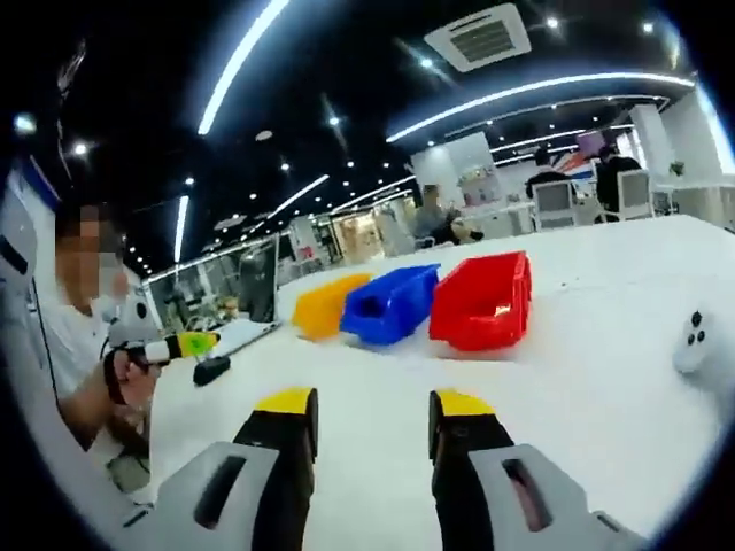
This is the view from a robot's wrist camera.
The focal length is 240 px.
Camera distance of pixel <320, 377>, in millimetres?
approximately 315 millimetres
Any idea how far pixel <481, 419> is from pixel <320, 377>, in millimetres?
approximately 280 millimetres
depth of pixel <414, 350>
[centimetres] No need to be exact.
approximately 32 centimetres
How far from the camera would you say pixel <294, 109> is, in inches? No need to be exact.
approximately 93 inches
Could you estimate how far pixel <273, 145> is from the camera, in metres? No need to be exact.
approximately 2.96 metres
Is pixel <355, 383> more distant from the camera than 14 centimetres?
yes
